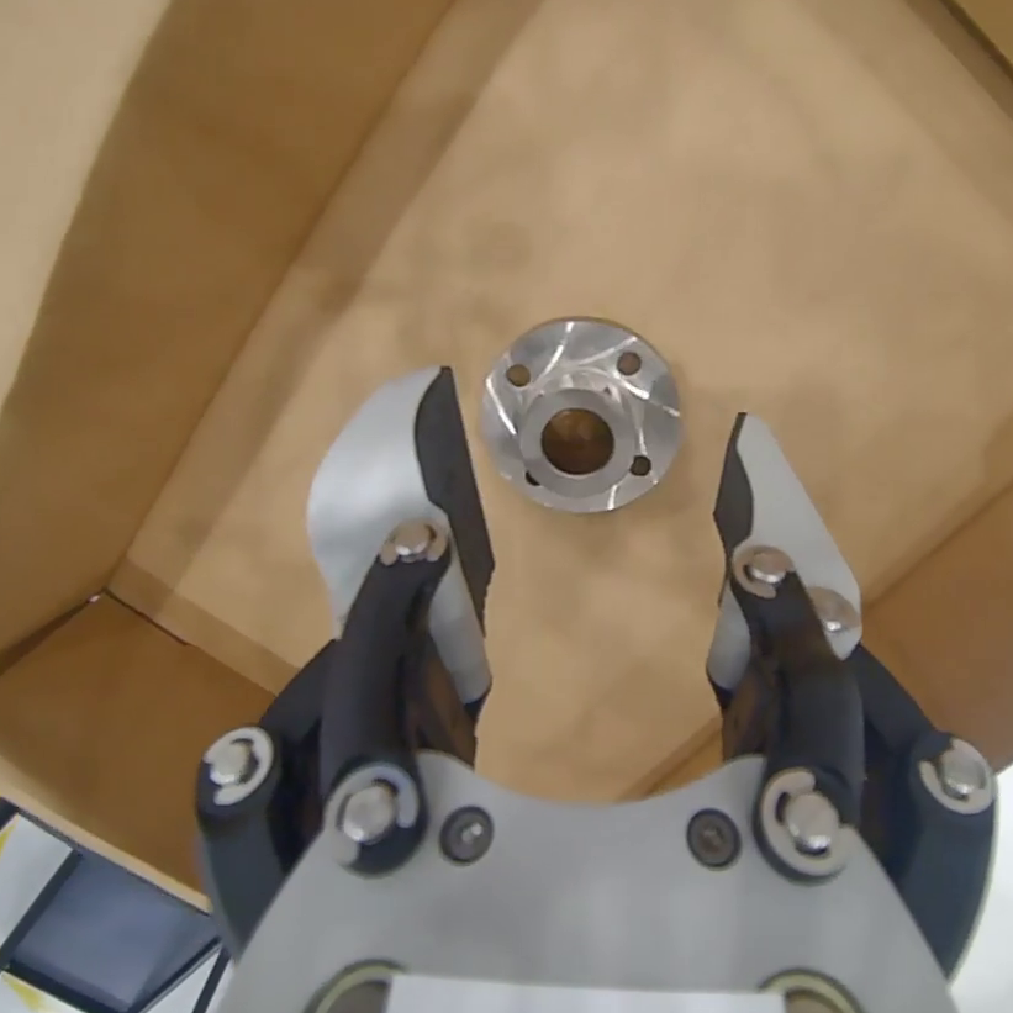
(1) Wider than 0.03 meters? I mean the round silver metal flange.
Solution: yes
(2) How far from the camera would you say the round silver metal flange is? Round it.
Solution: ~0.16 meters
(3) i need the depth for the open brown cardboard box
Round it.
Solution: ~0.14 meters
